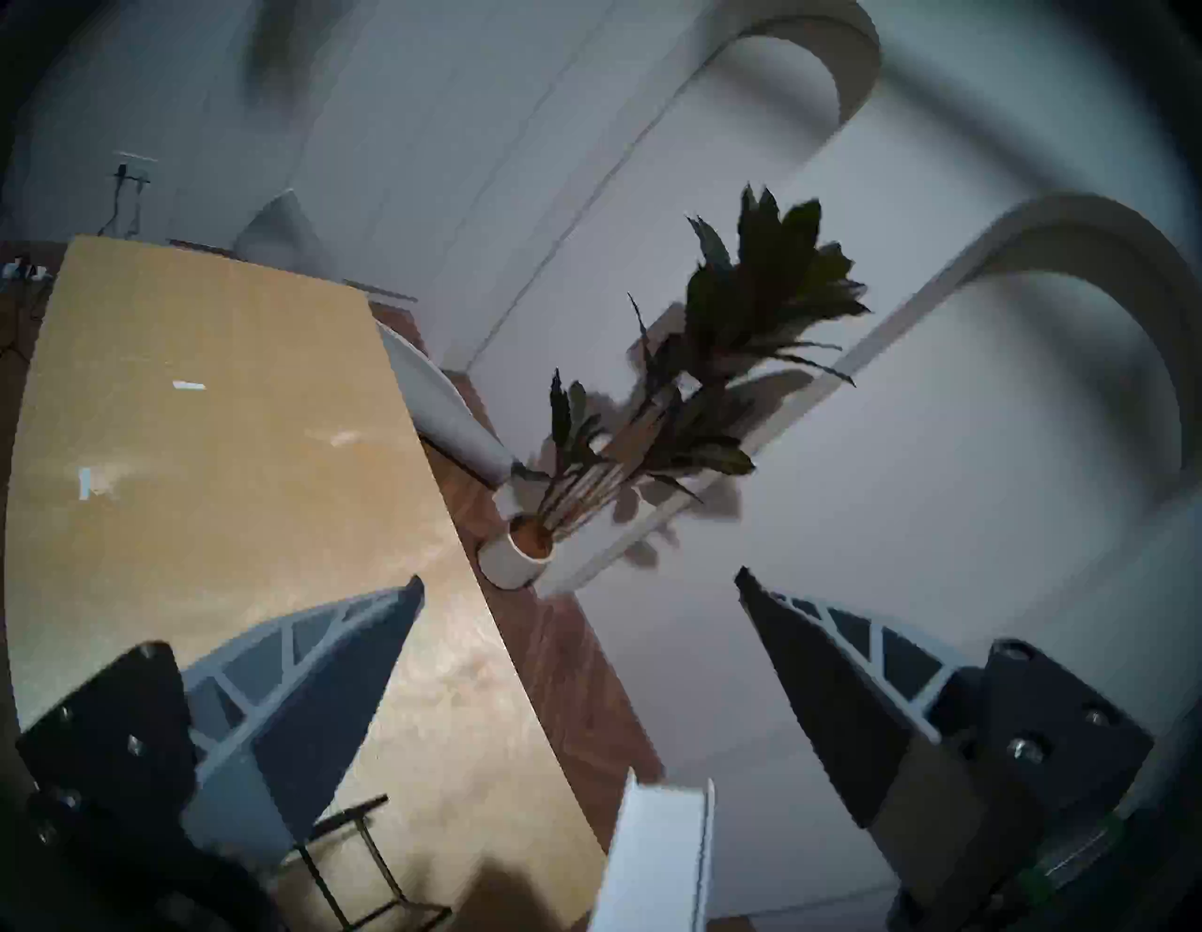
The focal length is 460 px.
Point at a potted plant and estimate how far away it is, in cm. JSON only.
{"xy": [749, 308], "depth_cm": 99.7}
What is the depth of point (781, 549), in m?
1.401
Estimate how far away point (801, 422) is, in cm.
137.2
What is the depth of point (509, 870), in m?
0.463
